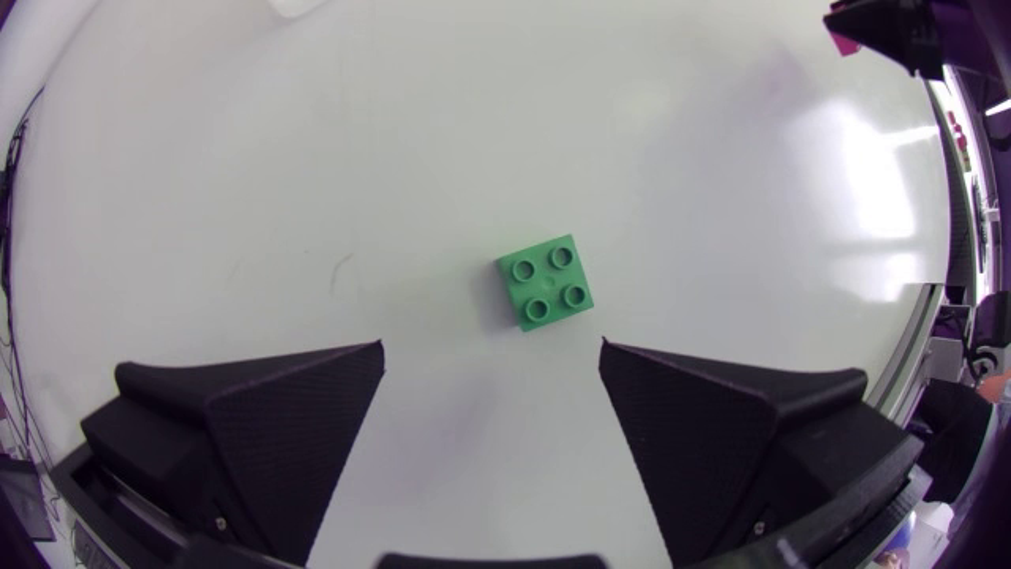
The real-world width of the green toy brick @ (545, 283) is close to 3.0 cm.
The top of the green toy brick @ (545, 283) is 2.2 cm above the tabletop.
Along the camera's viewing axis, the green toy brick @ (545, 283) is 13.9 cm out.
